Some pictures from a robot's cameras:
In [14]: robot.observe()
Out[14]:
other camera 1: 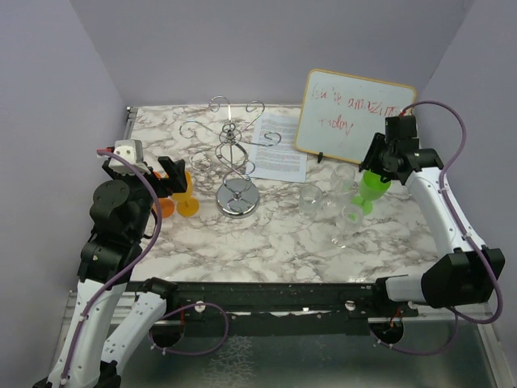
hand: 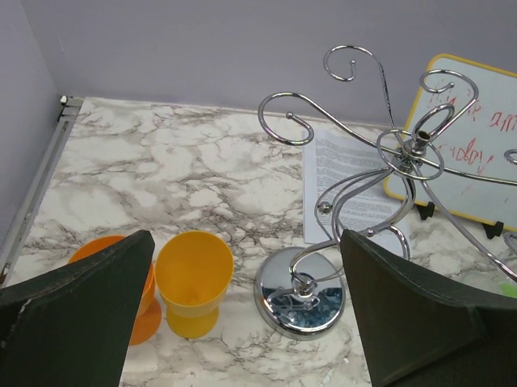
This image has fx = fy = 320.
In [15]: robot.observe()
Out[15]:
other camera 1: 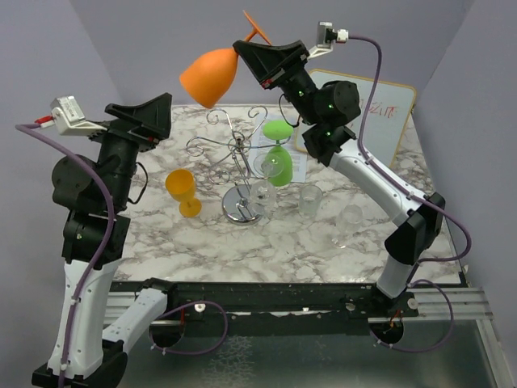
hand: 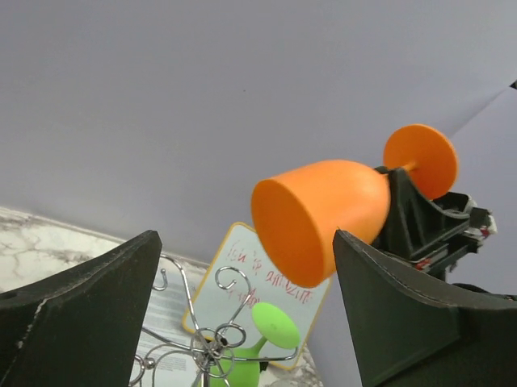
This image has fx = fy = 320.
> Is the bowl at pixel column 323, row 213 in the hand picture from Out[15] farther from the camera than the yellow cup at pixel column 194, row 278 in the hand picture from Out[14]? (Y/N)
N
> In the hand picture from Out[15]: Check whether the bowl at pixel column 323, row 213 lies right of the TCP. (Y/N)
Y
